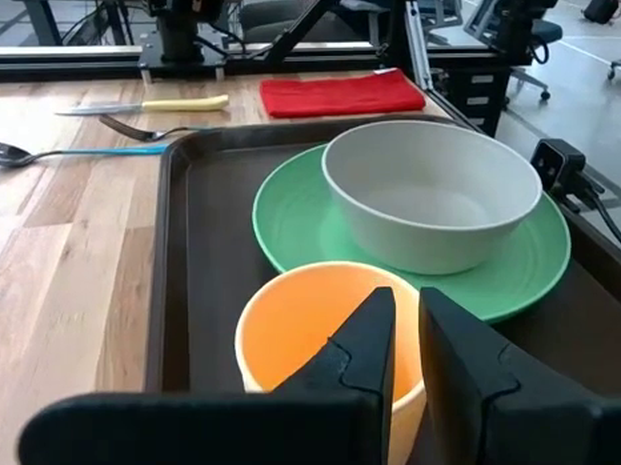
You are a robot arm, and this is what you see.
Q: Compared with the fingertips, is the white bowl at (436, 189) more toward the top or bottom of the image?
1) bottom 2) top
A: 2) top
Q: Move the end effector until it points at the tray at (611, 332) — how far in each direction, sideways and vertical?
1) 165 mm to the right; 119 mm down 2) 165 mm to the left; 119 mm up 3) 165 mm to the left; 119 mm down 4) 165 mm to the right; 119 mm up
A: 1) 165 mm to the right; 119 mm down
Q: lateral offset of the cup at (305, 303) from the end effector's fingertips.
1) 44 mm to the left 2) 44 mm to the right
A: 1) 44 mm to the left
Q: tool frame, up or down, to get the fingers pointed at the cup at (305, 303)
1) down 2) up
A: 1) down
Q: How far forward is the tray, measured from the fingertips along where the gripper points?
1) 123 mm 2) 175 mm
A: 2) 175 mm
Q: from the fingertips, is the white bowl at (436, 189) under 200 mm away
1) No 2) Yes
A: 1) No
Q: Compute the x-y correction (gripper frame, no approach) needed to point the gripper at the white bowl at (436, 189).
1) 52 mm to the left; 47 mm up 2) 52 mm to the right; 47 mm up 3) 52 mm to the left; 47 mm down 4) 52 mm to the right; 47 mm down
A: 4) 52 mm to the right; 47 mm down
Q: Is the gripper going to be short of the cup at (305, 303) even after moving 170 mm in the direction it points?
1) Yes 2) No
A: 2) No
